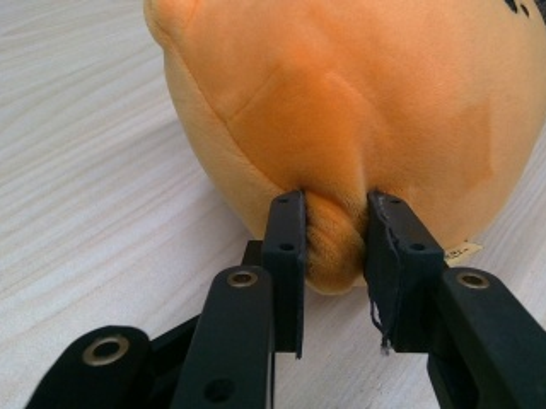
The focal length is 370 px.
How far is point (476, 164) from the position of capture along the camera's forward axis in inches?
3.93

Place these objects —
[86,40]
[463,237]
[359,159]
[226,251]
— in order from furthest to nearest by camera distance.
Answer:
1. [86,40]
2. [226,251]
3. [463,237]
4. [359,159]

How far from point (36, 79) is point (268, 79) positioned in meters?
0.191

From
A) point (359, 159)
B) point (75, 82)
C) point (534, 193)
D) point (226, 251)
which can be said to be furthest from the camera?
point (75, 82)

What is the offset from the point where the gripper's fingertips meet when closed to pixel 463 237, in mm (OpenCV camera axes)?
(47, 4, 12)

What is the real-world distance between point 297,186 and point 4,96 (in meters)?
0.197

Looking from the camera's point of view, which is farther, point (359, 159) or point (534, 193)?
point (534, 193)

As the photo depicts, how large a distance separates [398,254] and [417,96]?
56 millimetres

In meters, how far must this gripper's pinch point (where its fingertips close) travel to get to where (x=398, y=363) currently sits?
0.071

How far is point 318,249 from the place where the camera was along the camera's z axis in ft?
0.308

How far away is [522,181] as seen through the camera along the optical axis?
0.204 metres

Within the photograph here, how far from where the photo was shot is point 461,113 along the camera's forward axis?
4.29 inches

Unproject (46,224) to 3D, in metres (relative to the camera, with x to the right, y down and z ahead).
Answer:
(-0.098, 0.009, 0.169)

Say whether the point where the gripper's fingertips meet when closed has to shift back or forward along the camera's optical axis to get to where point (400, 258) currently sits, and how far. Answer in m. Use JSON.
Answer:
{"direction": "back", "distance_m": 0.039}

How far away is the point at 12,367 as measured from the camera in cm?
13.6

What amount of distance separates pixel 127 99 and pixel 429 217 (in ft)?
0.596

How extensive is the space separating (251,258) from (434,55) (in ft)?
0.262

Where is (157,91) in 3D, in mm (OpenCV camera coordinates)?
(-67, -67, 223)

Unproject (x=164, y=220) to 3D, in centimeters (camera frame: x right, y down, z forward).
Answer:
(-4.9, 0.7, 17.4)

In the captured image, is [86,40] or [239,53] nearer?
[239,53]

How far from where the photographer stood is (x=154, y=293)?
0.154m

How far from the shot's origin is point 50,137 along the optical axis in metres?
0.197

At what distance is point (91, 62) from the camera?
0.233 m

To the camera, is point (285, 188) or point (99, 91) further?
point (99, 91)

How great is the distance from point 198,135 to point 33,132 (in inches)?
5.43

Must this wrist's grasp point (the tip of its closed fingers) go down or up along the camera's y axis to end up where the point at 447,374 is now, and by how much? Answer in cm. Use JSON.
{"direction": "down", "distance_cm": 2.4}

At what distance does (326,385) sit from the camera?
13.8 centimetres
